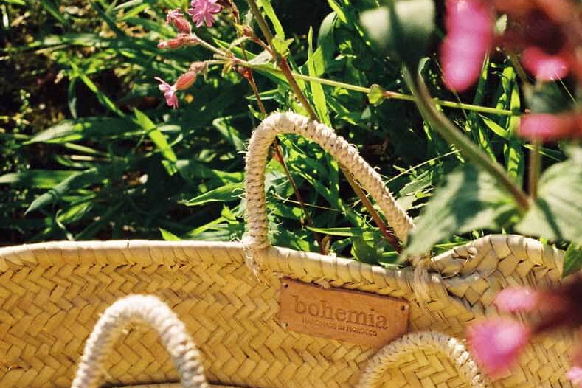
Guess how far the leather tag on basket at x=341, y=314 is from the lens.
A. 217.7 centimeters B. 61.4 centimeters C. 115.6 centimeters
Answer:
C
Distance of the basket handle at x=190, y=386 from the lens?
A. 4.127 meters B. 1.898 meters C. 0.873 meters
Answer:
C
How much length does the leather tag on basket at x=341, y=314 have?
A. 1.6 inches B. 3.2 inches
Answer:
B
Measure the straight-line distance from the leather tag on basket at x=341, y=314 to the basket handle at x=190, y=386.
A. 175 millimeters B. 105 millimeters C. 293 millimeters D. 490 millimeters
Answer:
C
